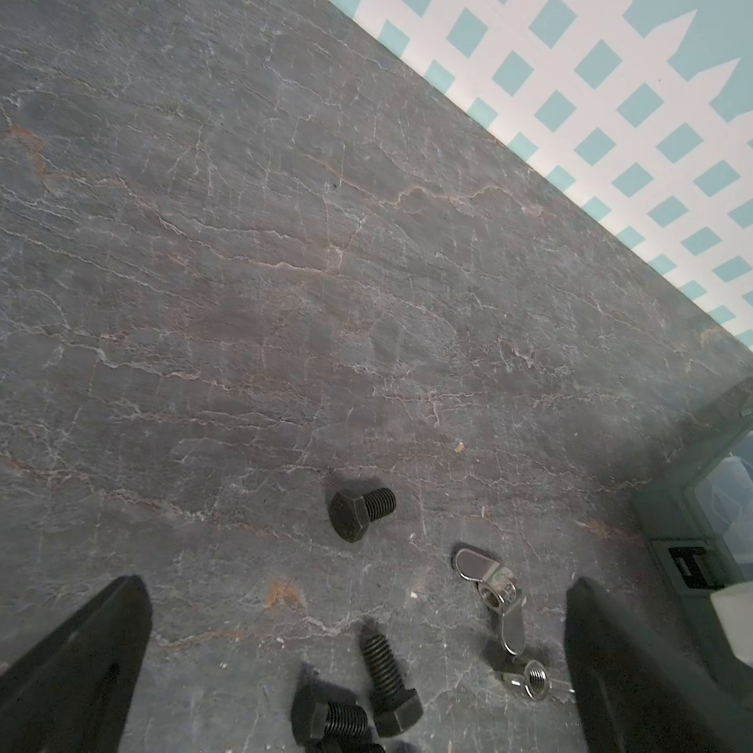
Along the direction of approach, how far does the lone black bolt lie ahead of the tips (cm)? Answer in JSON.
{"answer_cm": 9.4}

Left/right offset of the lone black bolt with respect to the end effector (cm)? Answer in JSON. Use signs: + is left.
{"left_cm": -0.7}

